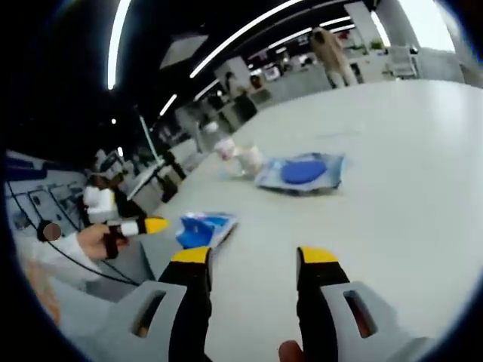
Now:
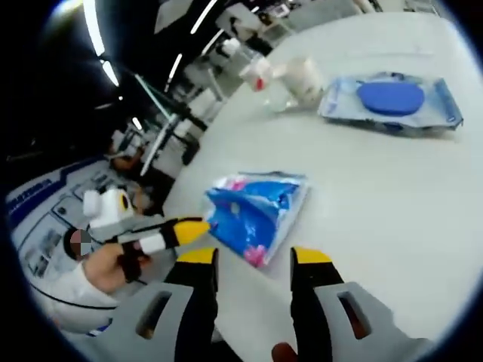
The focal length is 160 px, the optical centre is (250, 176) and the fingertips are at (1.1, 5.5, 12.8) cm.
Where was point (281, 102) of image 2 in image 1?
[236, 171]
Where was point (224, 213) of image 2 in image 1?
[189, 232]
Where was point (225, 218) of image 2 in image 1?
[189, 233]
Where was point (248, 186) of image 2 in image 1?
[206, 218]
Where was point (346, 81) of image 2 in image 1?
[279, 161]
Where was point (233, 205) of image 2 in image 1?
[195, 227]
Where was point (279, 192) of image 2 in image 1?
[221, 222]
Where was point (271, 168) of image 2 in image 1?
[220, 211]
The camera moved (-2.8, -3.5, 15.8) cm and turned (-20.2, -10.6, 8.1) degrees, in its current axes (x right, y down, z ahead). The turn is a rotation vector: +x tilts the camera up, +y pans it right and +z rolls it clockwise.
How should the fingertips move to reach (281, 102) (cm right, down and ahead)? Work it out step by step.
In image 1: (236, 171)
Lens distortion: too large to triangulate
Depth ~ 28.7 cm
Right of the camera ~ 6.1 cm
Down from the camera ~ -14.5 cm
Offset = (right, down, depth) - fingertips = (6.1, -14.5, 28.7) - (1.1, 5.5, 12.8) = (5.0, -20.0, 15.9) cm
Between the fingers? no
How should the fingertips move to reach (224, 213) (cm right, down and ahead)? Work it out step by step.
In image 1: (189, 232)
Lens distortion: too large to triangulate
Depth ~ 21.4 cm
Right of the camera ~ -3.5 cm
Down from the camera ~ 5.1 cm
Offset = (right, down, depth) - fingertips = (-3.5, 5.1, 21.4) - (1.1, 5.5, 12.8) = (-4.6, -0.4, 8.6) cm
Between the fingers? no
